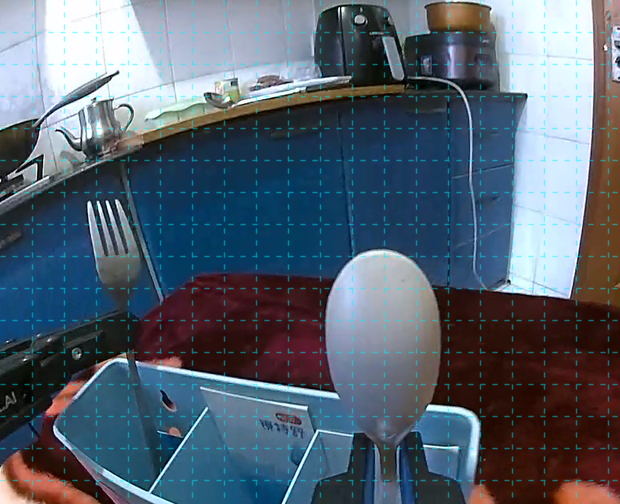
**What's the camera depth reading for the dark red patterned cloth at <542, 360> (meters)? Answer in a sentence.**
The distance from the camera to the dark red patterned cloth at <542, 360> is 0.276 m.

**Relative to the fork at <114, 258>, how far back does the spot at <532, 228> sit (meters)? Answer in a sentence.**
The distance from the camera to the spot at <532, 228> exceeds that to the fork at <114, 258> by 1.160 m.

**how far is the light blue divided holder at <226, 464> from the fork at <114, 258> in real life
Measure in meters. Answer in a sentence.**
Between the fork at <114, 258> and the light blue divided holder at <226, 464>, the distance is 0.120 m.

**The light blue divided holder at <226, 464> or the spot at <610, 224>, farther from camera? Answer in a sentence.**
Of the light blue divided holder at <226, 464> and the spot at <610, 224>, the one with the larger depth is the spot at <610, 224>.

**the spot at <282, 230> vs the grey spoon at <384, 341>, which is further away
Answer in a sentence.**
Comparing the spot at <282, 230> with the grey spoon at <384, 341>, the object at greater depth is the spot at <282, 230>.

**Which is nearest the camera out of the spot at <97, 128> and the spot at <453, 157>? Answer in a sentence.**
For the spot at <97, 128> versus the spot at <453, 157>, closer to the camera is the spot at <97, 128>.

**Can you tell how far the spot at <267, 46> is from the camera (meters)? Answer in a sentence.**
The spot at <267, 46> has a depth from the camera of 1.222 m.

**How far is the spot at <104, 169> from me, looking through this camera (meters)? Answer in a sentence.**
From the lens, the spot at <104, 169> is about 0.625 m away.

